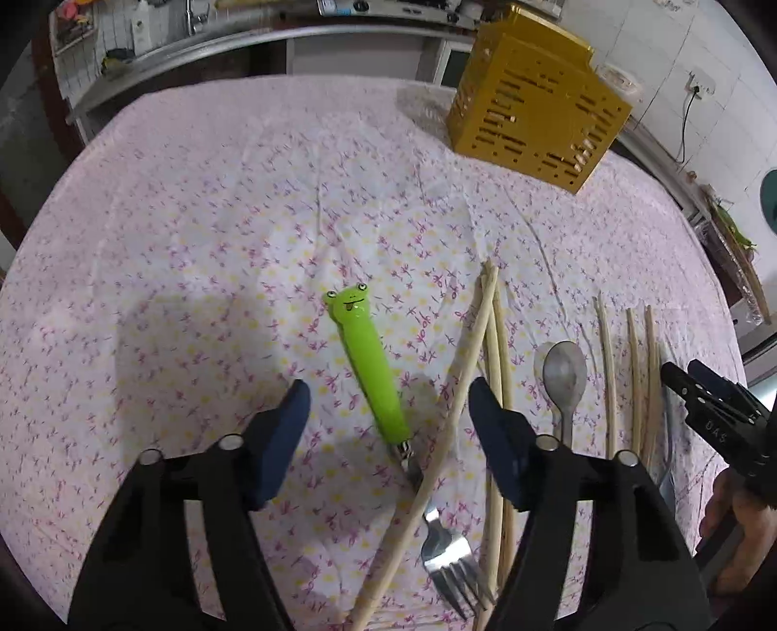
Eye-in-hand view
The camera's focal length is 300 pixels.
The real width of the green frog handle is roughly 1.7 cm.
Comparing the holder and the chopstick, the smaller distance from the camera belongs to the chopstick.
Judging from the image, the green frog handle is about 8.1 cm long.
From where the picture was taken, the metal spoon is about 15.3 cm away.
